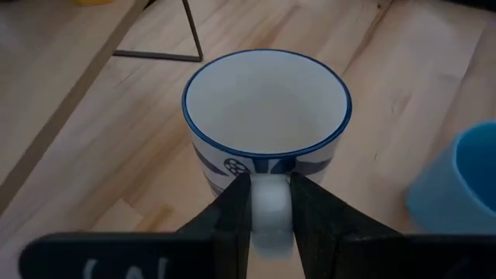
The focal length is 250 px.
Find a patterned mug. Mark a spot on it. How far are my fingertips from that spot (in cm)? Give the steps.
Where the fingertips would meet: at (272, 185), depth: about 11.0 cm
Patterned mug: at (267, 99), depth: about 15.2 cm
Ahead = object depth - fingertip depth = 15.2 - 11.0 = 4.2 cm
Right of the fingertips: about 0.1 cm
Down from the fingertips: about -4.5 cm
Distance = sqrt(ahead^2 + right^2 + down^2) = sqrt(4.2^2 + 0.1^2 + (-4.5)^2) = 6.2 cm
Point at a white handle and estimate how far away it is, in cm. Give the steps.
Pixel: (271, 193)
Edge pixels: (272, 174), (272, 257)
Apparent size = 257 - 174 = 83 px
Actual size: about 3.4 cm
Depth = focal length * actual size / apparent size = 250 * 3.4 / 83 = 10.2 cm
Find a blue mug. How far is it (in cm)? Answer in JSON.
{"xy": [452, 191], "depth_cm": 18.3}
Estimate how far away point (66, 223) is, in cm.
27.8
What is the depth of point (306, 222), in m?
0.08
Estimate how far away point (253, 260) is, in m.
0.25
